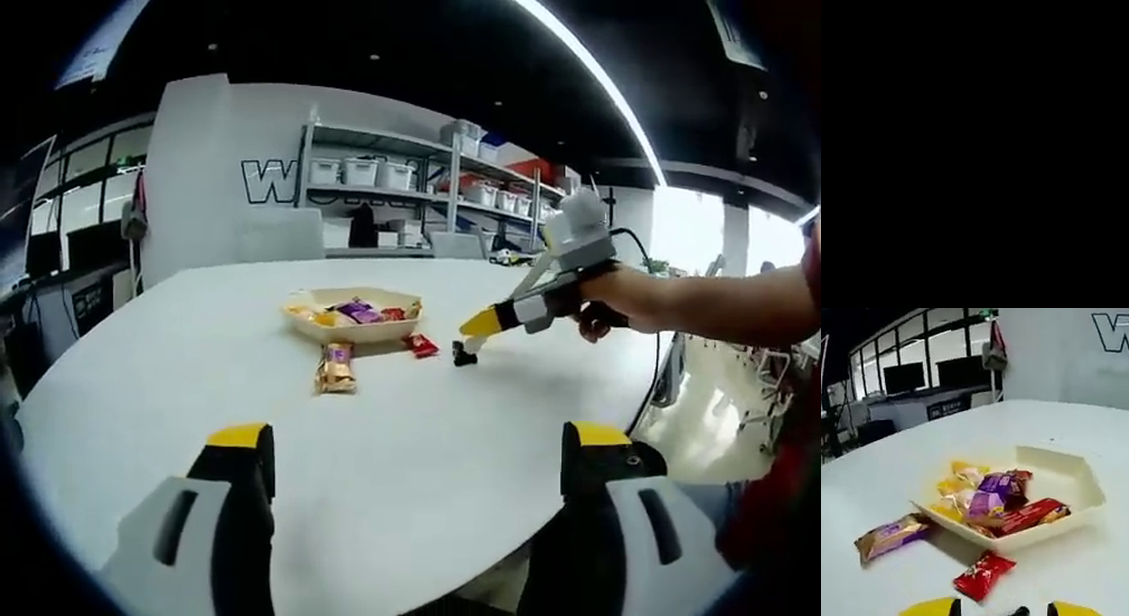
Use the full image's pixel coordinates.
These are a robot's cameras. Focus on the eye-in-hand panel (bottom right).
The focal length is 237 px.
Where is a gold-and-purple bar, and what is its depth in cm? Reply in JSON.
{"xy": [890, 538], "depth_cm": 21.2}
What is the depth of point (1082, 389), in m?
1.044
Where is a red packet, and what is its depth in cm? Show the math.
Position in the image: (983, 575)
Edges: (974, 564), (994, 584)
Apparent size = √((994 − 974)² + (584 − 564)²) = 28 px
True size ≈ 2.2 cm
Depth = focal length × true size / apparent size = 237 × 2.2 / 28 = 18.6 cm
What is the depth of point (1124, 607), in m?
0.143
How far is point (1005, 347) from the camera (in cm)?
233.7
